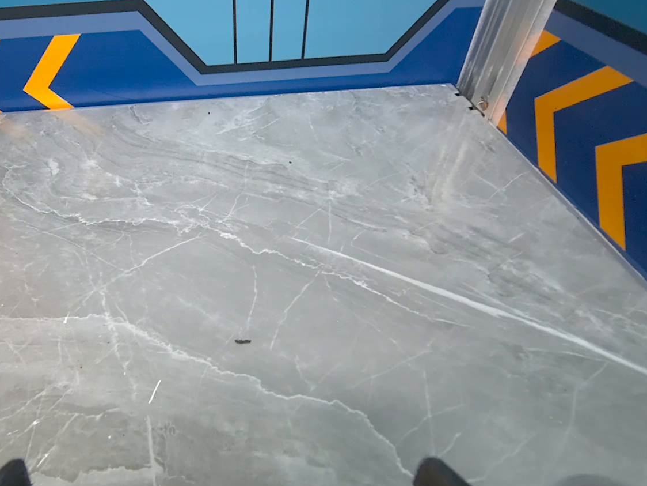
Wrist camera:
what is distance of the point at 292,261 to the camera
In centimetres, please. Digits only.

24.9

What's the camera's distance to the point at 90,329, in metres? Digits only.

0.191

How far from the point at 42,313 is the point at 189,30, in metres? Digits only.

0.315

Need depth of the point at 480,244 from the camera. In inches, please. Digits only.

11.1

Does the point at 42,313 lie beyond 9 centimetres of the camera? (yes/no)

yes

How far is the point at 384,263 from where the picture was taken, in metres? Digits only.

0.259

